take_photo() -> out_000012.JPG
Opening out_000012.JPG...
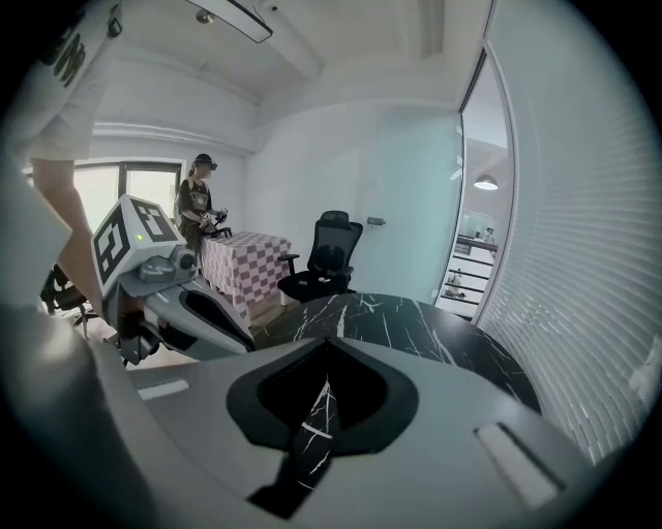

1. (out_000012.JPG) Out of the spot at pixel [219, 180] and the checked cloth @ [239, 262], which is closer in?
the checked cloth @ [239, 262]
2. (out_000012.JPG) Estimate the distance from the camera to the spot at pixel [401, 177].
approx. 150 cm
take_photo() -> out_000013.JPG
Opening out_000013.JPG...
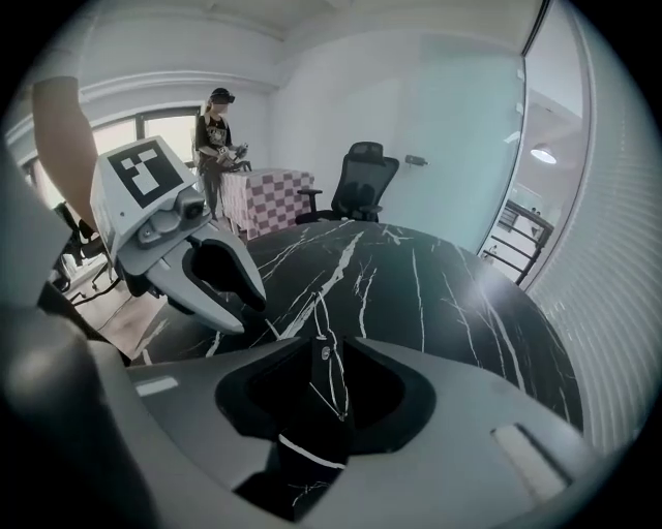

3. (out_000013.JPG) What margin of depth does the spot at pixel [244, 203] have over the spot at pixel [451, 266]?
approx. 73 cm
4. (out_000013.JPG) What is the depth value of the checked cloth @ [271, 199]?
approx. 116 cm
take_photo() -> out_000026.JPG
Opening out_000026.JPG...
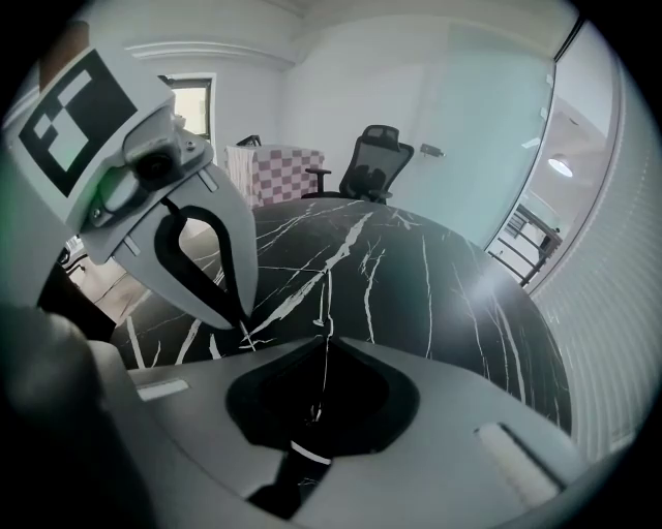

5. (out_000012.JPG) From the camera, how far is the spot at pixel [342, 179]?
approx. 180 cm
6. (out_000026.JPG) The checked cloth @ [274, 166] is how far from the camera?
approx. 102 cm
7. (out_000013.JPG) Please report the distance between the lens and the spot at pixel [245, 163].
approx. 131 cm
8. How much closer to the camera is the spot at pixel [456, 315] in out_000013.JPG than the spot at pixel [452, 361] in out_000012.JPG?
11 cm
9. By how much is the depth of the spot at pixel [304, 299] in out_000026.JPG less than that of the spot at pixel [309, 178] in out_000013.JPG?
118 cm
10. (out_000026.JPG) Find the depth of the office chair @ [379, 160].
approx. 118 cm
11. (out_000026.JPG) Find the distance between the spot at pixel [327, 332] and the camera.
approx. 15 cm
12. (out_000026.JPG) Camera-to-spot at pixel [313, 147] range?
approx. 190 cm
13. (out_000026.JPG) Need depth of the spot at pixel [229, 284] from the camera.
approx. 10 cm
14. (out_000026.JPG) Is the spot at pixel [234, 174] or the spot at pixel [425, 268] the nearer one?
the spot at pixel [425, 268]
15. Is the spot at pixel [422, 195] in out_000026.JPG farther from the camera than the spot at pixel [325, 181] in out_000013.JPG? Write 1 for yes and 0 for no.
0
